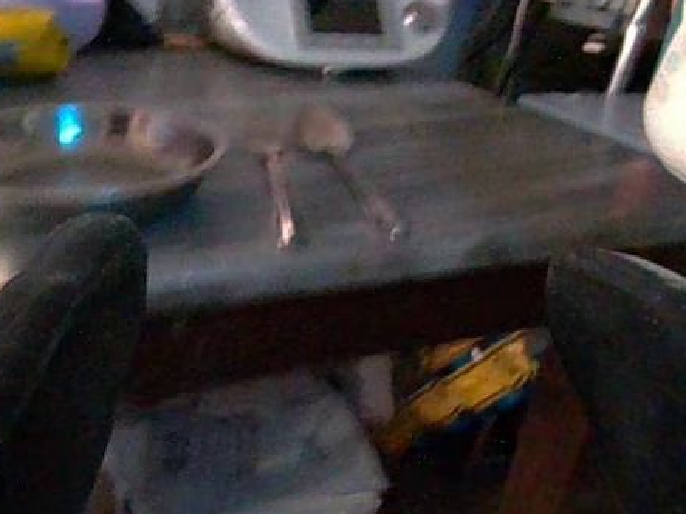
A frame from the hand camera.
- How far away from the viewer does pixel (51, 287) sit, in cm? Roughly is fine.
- 7 cm, roughly.
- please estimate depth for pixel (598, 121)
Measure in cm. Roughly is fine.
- 64 cm, roughly.
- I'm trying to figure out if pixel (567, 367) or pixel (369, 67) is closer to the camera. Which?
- Pixel (567, 367) is closest.
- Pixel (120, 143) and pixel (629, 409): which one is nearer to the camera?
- Pixel (629, 409) is nearer.
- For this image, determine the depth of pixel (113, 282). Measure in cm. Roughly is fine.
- It's roughly 8 cm from the lens.
